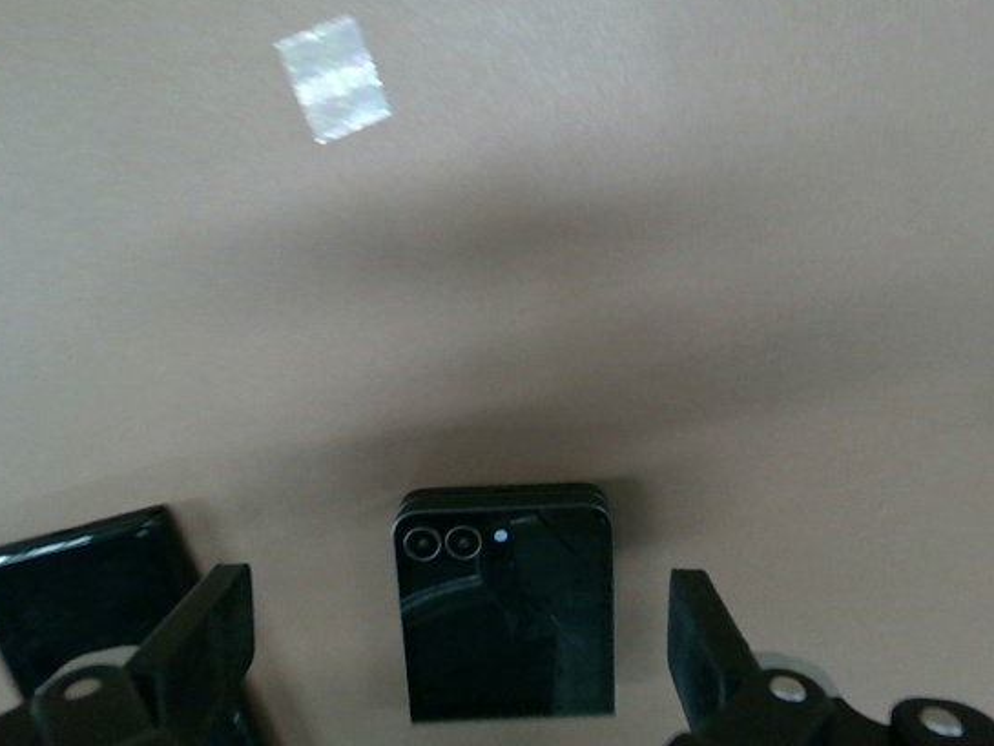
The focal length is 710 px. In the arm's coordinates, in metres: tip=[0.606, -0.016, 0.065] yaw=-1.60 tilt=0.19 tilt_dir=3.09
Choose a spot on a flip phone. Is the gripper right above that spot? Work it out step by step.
Flip phone: pixel (507, 606)
Spot straight below the gripper: (476, 444)
Error right in the picture: about 0.009 m
Error up in the picture: about -0.051 m
Picture right, in the arm's axes = (cos(yaw), sin(yaw)) = (cos(-1.60), sin(-1.60)) = (-0.029, -1.000)
Picture up, in the arm's axes = (-sin(yaw), cos(yaw)) = (1.000, -0.029)
Move = error right * picture right + error up * picture up = 0.009 * (-0.029, -1.000) + (-0.051) * (1.000, -0.029) = (-0.051, -0.008) m
Goal = tip + move = (0.606, -0.016) + (-0.051, -0.008) = (0.555, -0.024) m
Distance to move = sqrt((-0.051)^2 + (-0.008)^2) = 0.052 m
Lined up (within 0.02 m)? 0.052 >= 0.02, so no
